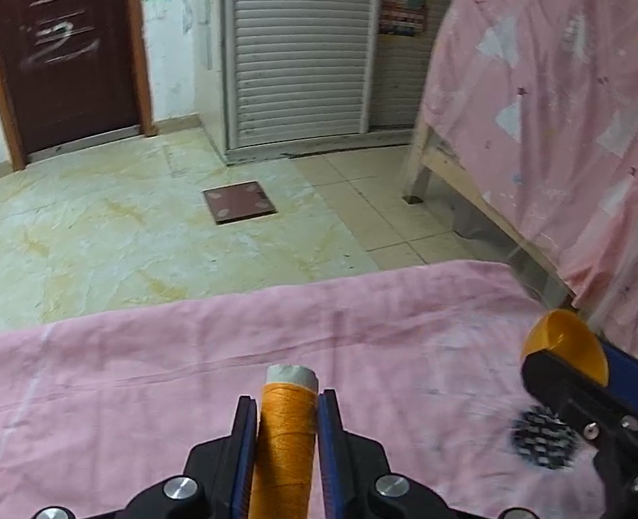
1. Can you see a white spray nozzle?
nope
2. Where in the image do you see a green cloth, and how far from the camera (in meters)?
no green cloth in this image
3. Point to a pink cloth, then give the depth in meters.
(24, 455), 0.18 m
